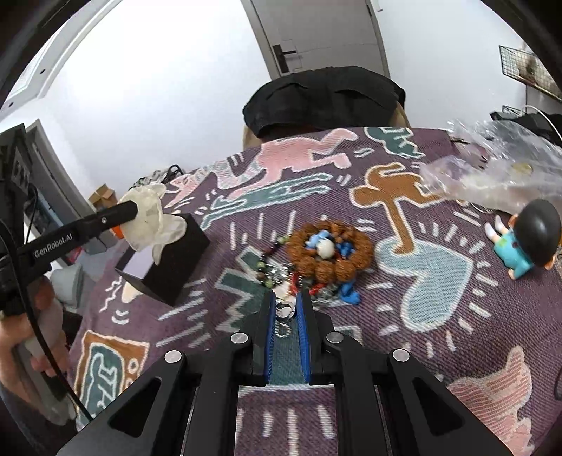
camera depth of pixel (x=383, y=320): 16.8 cm.
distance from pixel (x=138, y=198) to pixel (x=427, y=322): 28.6 cm.
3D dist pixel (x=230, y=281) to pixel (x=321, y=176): 22.5 cm.
